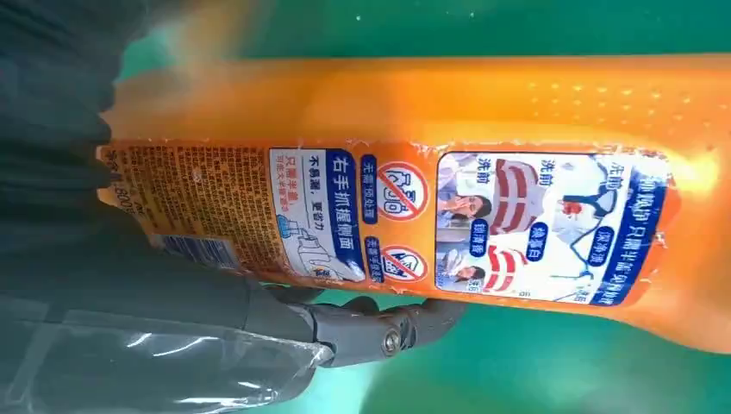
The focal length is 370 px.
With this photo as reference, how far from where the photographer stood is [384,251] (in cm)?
10.2

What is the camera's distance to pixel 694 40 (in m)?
0.107

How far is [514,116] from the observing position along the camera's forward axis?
8.2 cm

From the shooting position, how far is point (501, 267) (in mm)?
96

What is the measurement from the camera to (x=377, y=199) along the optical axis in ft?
0.316

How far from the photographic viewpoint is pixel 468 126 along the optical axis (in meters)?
0.085
